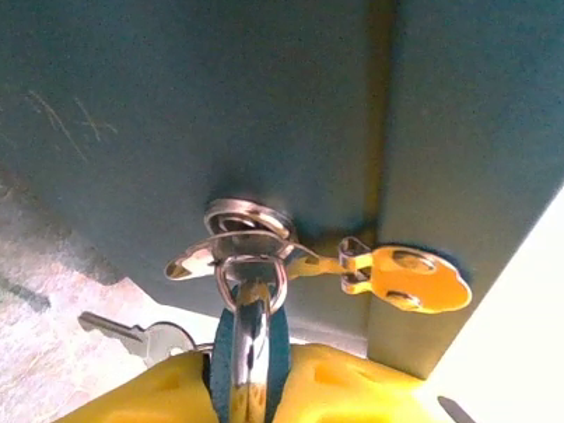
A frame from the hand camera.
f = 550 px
The blue painted box at (x=146, y=30) appears at a camera distance of 1.8 in.
Going straight from the blue painted box at (x=146, y=30) to the spot at (x=234, y=213) covers 1.1 in.
Along the camera's viewing axis, the spot at (x=391, y=405) is 3.0 in out.
